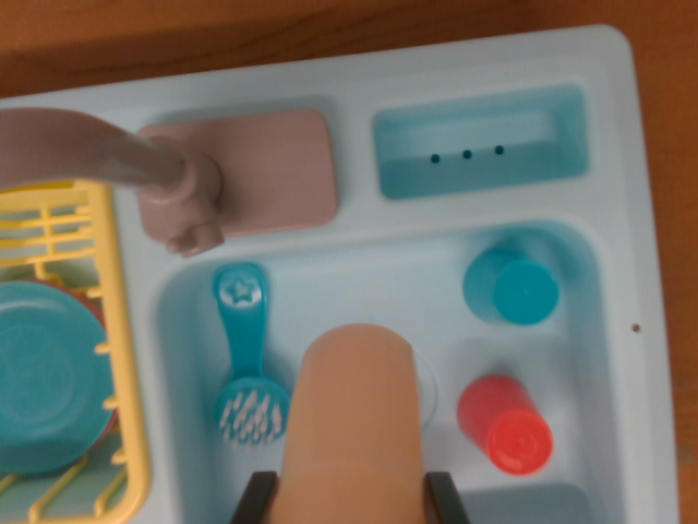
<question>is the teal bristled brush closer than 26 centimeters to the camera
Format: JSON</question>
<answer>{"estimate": false}</answer>
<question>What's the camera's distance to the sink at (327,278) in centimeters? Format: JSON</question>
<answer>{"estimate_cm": 35.7}</answer>
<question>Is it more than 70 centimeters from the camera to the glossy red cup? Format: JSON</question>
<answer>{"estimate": false}</answer>
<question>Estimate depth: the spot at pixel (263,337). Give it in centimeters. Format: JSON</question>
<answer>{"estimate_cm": 35.0}</answer>
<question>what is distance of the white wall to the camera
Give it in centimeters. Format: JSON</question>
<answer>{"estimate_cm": null}</answer>
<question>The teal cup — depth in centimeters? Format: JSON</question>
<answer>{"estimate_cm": 30.3}</answer>
